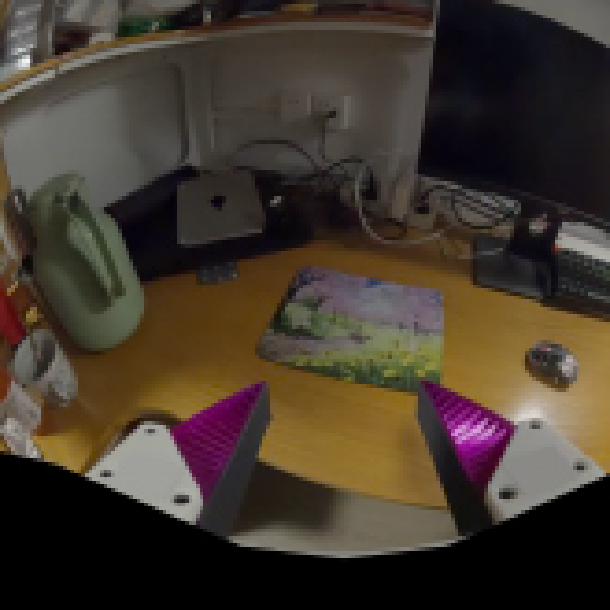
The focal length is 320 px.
**Question:** Locate the wooden desk with one point. It may not be in the frame, in which case answer 'absent'.
**Answer:** 208,353

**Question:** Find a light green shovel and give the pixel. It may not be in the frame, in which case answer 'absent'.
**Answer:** absent

**Question:** Along the viewing direction, how far away is the mouse? A rough figure will do. Answer in a sentence. It may not be in the frame, in which case answer 'absent'.
**Answer:** The z-distance from the camera to the mouse is 39 cm.

**Question:** Where in the image do you see a dark monitor, and how far from the camera (in cm)? It may not be in the frame, in which case answer 'absent'.
**Answer:** 545,105, 31 cm

